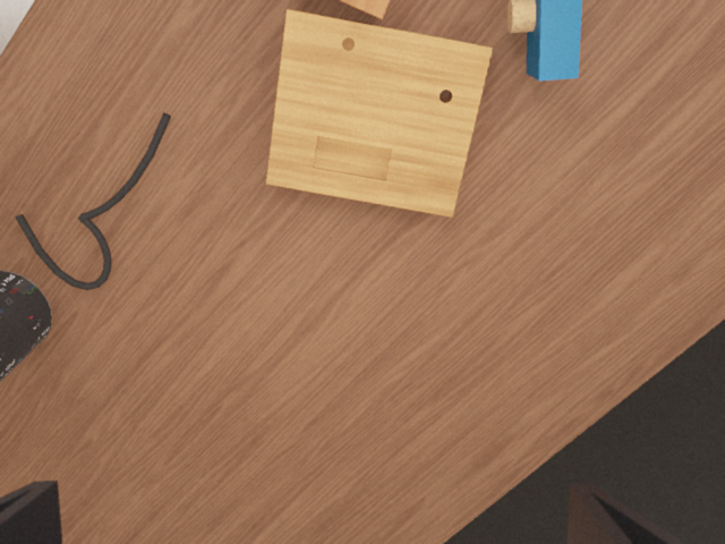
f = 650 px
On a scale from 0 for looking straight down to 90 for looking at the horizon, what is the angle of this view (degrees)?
23°.

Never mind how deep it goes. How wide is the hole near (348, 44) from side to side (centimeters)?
0.8 centimeters.

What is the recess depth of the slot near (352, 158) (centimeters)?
0.4 centimeters.

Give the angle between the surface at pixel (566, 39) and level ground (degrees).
0°.

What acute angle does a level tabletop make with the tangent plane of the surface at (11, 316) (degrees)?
90°.

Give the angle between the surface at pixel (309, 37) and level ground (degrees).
0°.

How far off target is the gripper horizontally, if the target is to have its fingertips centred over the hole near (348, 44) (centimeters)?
4.8 centimeters.

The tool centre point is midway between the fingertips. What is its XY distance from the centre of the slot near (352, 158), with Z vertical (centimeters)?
2.8 centimeters.

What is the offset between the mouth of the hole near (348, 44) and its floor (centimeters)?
0.6 centimeters.

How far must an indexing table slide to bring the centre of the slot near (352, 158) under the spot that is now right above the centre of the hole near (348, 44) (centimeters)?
7.1 centimeters.

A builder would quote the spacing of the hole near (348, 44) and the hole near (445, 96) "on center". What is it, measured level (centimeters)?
6.8 centimeters.

